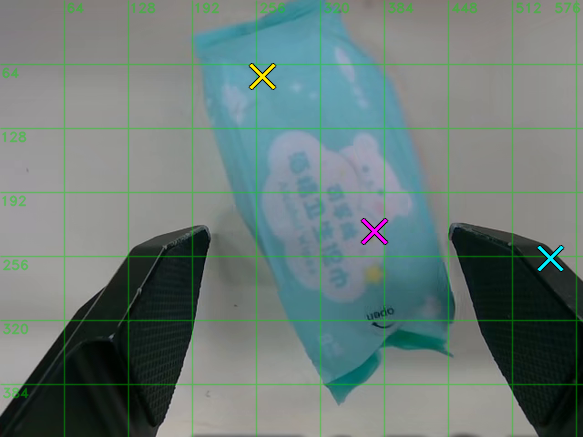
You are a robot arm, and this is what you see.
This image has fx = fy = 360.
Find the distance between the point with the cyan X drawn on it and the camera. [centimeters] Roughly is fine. around 7 cm
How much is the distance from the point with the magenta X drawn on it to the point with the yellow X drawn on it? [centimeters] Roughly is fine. around 5 cm
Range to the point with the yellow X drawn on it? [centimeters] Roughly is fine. around 9 cm
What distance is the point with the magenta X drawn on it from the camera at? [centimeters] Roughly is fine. around 8 cm
